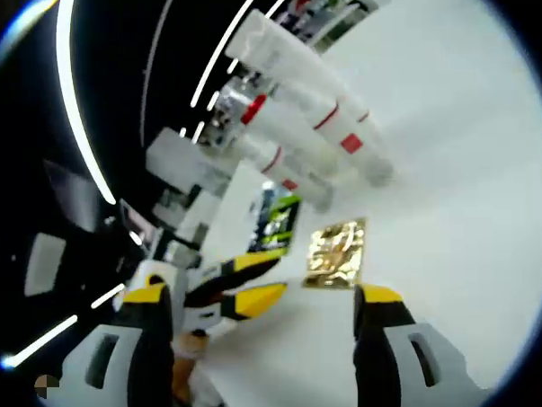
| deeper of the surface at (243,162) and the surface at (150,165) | The surface at (150,165) |
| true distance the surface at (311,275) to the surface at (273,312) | 0.066 metres |
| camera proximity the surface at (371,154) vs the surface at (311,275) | The surface at (371,154) |
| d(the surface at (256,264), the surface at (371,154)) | 0.147 metres |
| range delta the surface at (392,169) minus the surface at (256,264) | -0.032 metres |
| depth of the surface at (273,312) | 0.193 metres |
